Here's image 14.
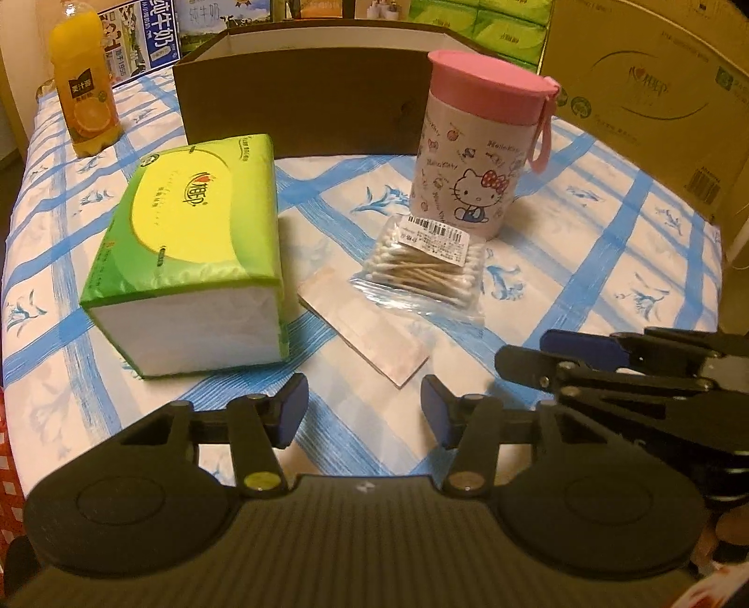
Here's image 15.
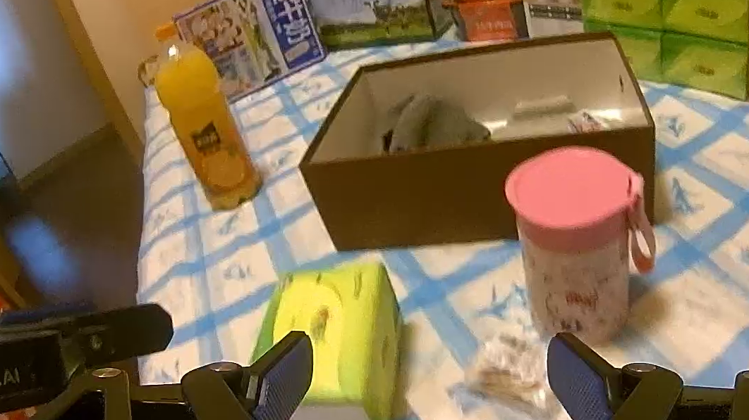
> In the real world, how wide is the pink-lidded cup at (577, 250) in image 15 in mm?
Roughly 99 millimetres
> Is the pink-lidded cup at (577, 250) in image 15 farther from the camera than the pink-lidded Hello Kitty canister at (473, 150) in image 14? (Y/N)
Y
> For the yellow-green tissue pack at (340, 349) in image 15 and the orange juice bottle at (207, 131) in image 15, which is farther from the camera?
The orange juice bottle
